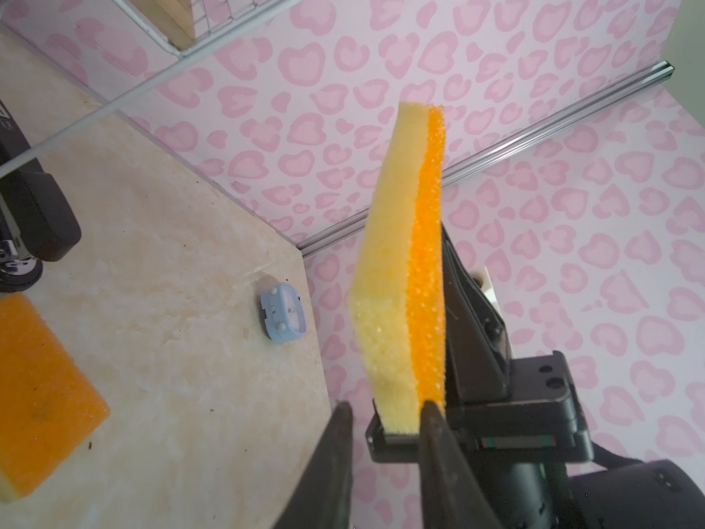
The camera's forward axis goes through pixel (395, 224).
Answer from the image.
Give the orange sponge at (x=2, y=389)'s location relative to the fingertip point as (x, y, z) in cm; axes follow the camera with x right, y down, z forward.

(-25.9, 5.2, 13.5)

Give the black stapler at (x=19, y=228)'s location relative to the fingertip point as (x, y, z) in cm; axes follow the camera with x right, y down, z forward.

(-27.8, -5.0, 16.4)

